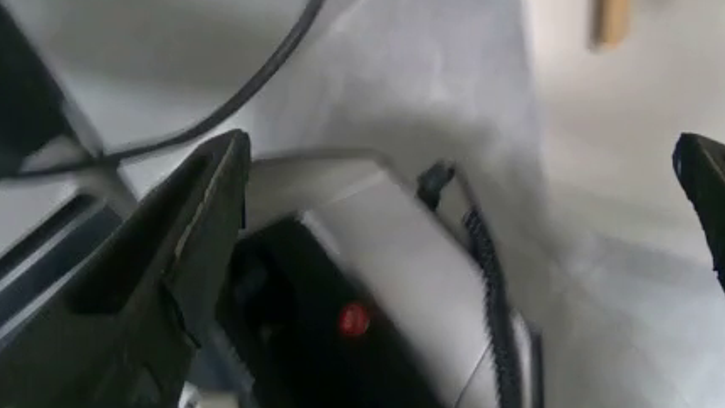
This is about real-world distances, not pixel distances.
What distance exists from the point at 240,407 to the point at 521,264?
0.390 metres

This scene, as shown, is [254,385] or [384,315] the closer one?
[254,385]

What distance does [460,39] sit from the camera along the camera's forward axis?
82.0 centimetres

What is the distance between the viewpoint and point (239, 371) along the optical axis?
546 millimetres

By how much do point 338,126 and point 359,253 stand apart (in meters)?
0.209

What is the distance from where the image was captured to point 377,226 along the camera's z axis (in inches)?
31.72

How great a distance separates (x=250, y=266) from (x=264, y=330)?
9.4cm

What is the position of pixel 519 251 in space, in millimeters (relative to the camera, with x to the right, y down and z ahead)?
(213, 64, 729)

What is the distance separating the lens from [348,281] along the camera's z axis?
800 mm

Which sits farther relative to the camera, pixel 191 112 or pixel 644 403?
pixel 191 112

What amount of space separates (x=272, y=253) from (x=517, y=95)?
422 millimetres

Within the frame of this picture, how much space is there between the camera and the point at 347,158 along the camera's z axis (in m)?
0.840

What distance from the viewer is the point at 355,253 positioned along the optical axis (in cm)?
80.5

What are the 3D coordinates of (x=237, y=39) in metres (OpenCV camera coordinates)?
(-0.181, -0.242, 0.817)

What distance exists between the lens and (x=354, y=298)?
2.606 ft

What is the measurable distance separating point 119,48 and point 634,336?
0.740 metres

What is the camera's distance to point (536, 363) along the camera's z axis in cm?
73.8

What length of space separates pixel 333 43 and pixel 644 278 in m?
0.589

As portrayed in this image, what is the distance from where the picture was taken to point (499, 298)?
29.76 inches

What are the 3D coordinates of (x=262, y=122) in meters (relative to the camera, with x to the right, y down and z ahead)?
(-0.163, -0.137, 0.938)

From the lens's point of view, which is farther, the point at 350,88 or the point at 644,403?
the point at 350,88
